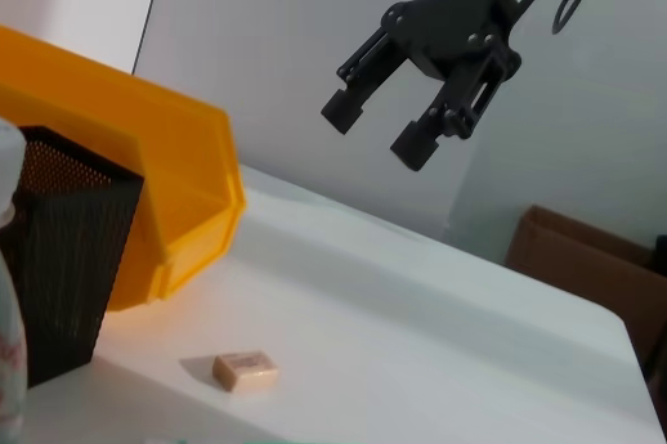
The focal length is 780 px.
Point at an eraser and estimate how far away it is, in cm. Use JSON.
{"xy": [250, 372], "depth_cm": 43.6}
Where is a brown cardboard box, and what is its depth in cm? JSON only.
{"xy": [567, 254], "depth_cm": 248.2}
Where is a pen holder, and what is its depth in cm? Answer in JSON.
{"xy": [61, 243], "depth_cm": 35.3}
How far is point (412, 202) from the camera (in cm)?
89.7
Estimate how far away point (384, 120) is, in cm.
88.2
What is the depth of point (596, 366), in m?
0.66
